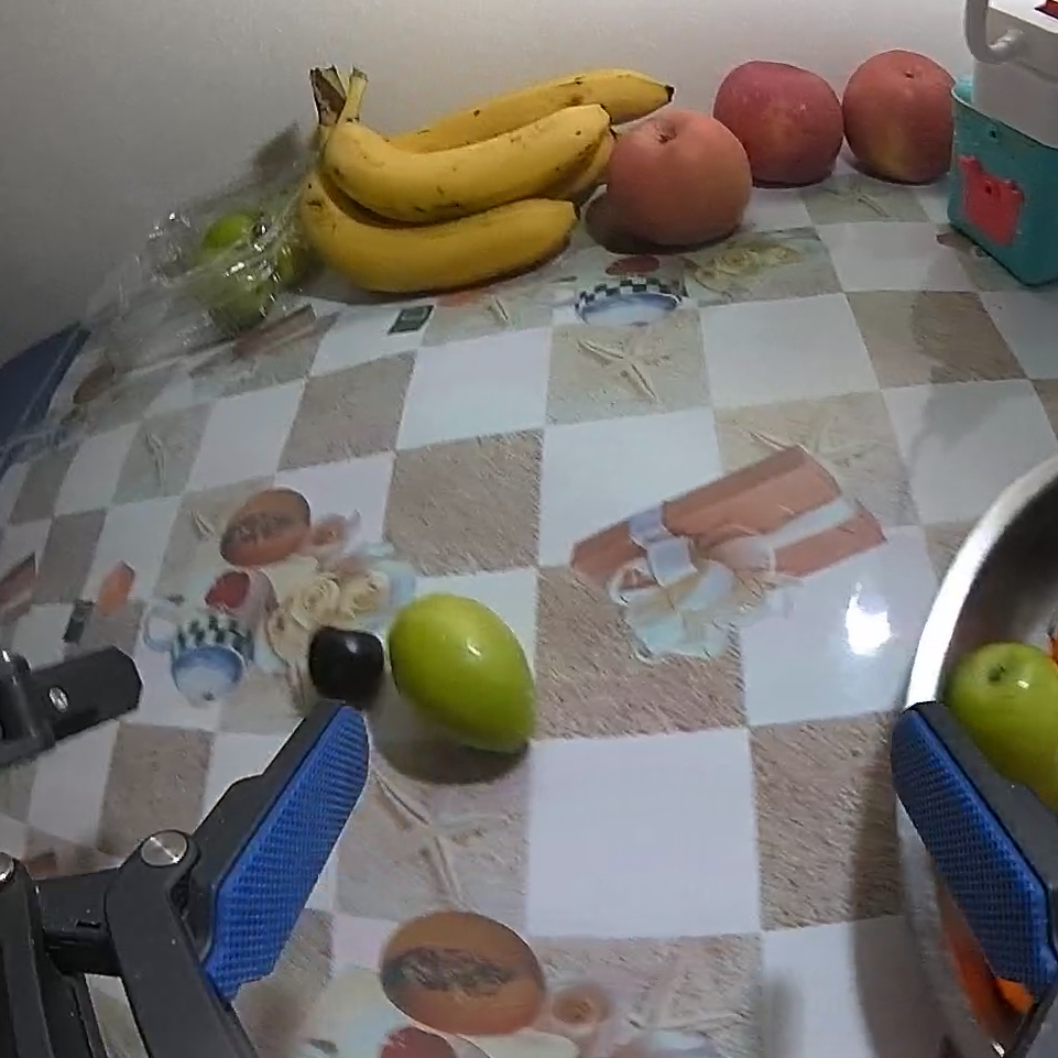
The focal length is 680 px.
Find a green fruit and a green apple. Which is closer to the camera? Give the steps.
Green fruit: pixel (459, 665), depth ≈ 18.6 cm
Green apple: pixel (1010, 695), depth ≈ 14.3 cm
Comparison: 14.3 < 18.6
Closer: green apple
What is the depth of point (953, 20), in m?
0.315
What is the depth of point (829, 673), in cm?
19.8
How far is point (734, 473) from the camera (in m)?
0.243
